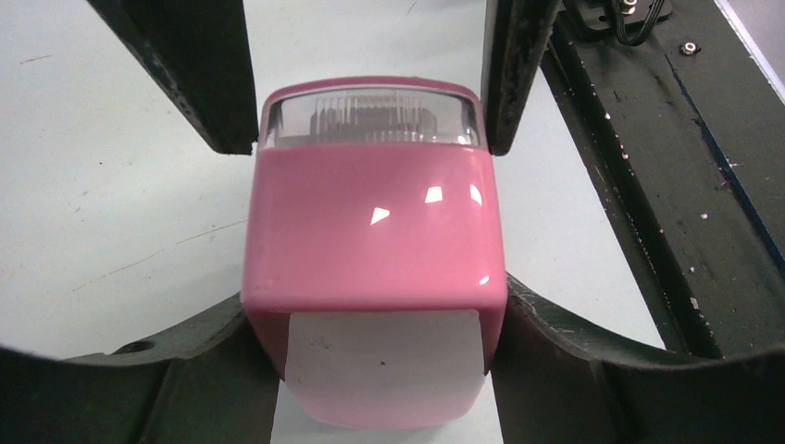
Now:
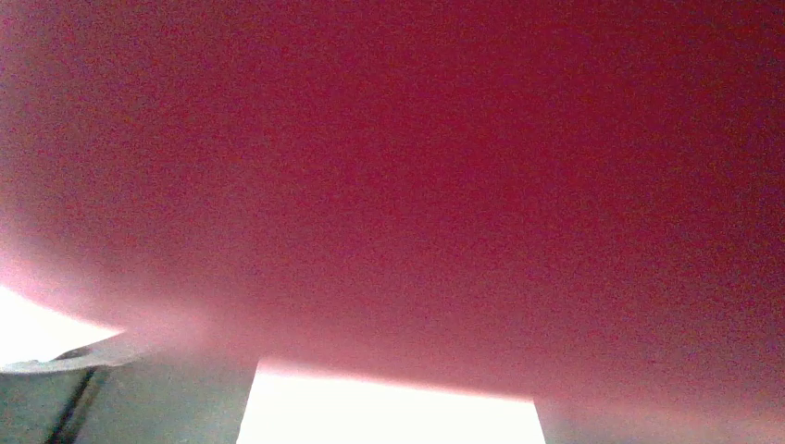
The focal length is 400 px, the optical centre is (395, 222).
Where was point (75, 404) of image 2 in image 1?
on the gripper
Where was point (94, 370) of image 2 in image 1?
on the gripper
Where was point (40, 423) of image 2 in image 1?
on the gripper
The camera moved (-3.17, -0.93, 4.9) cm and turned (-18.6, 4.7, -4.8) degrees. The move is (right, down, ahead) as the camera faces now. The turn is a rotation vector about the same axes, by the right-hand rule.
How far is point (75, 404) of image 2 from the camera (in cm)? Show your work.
Match in image 1: it moves with the camera, so can't triangulate
Depth ~ 5.7 cm
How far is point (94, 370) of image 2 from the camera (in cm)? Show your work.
Match in image 1: it moves with the camera, so can't triangulate
Depth ~ 6.0 cm
